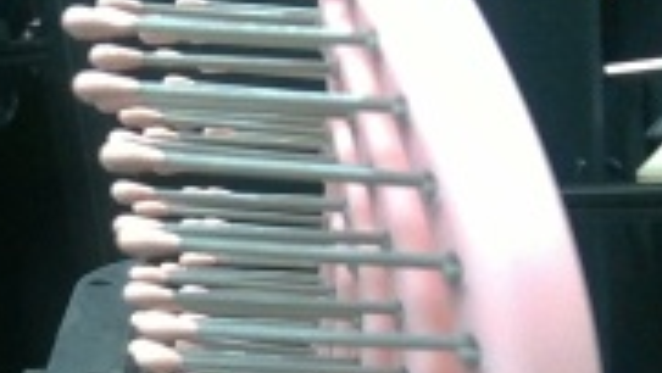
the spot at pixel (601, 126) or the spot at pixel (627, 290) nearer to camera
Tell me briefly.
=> The spot at pixel (601, 126) is in front.
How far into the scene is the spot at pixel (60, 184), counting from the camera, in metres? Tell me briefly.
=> I'd estimate 1.40 m.
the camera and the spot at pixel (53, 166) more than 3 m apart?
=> no
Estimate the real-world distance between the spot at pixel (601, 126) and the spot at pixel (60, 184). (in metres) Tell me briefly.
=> I get 0.96 m.
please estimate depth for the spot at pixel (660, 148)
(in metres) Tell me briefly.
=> It's roughly 1.32 m from the lens.
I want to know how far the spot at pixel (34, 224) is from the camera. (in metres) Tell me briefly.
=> Roughly 1.35 m.
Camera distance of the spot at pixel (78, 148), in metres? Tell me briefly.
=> 1.36 m or so.
